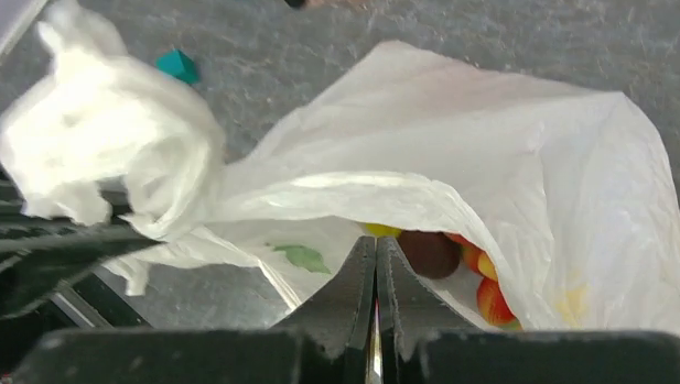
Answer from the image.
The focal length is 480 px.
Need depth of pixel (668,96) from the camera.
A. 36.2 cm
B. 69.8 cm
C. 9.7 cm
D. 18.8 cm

A

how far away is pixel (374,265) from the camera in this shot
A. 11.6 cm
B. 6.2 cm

A

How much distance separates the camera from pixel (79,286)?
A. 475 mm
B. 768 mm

A

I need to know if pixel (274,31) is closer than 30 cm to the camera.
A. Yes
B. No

B

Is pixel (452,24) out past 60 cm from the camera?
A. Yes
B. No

B

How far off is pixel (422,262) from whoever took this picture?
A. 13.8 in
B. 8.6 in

A

